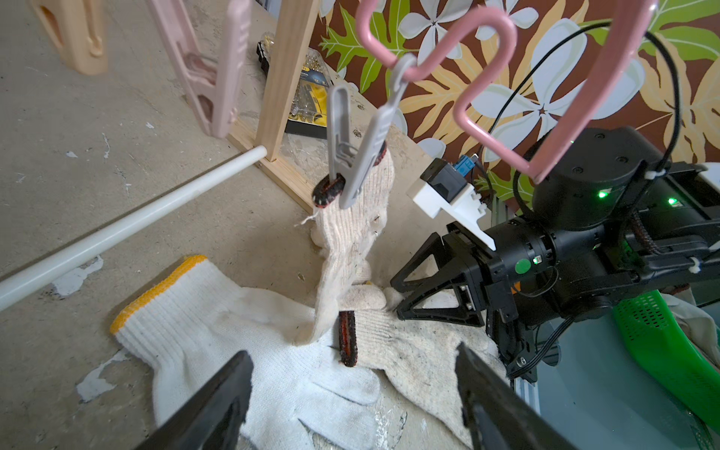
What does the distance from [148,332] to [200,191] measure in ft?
0.39

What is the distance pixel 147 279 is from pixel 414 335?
0.832ft

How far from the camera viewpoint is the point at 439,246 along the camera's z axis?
28.8 centimetres

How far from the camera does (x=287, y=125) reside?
36.3cm

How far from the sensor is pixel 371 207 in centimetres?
17.1

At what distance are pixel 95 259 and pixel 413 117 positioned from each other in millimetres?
616

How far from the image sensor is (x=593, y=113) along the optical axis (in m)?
0.09

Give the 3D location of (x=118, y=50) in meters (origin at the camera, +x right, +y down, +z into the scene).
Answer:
(-0.289, -0.193, 0.304)

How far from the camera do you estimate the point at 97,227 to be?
20.3cm

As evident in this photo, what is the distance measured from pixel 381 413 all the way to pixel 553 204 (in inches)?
9.11

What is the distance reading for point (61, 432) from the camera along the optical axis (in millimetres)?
144

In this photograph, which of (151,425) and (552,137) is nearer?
(552,137)

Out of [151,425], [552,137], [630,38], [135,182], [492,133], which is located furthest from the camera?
[492,133]

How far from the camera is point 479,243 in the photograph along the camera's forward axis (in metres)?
0.25

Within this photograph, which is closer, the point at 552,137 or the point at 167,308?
the point at 552,137

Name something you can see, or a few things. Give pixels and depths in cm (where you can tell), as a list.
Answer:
- yellow cuff (218, 312): 20.4 cm
- pink hanger (612, 81)
- grey clip (351, 156): 12.2 cm

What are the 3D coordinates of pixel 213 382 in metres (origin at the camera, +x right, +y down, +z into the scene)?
(-0.043, 0.045, 0.075)

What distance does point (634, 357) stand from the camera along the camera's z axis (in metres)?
0.52
